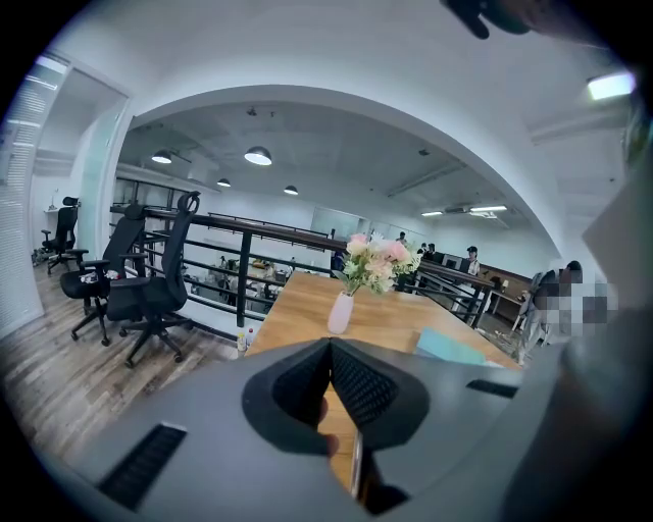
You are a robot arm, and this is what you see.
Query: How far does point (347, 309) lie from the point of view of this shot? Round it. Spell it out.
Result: forty-two centimetres
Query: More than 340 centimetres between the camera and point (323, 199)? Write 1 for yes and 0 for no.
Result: 1
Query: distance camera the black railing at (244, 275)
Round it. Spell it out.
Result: one hundred eleven centimetres
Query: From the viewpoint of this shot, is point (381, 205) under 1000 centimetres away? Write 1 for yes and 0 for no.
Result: 1
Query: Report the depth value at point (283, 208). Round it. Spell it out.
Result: five hundred forty-seven centimetres
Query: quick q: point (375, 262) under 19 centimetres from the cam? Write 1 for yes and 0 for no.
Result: 0
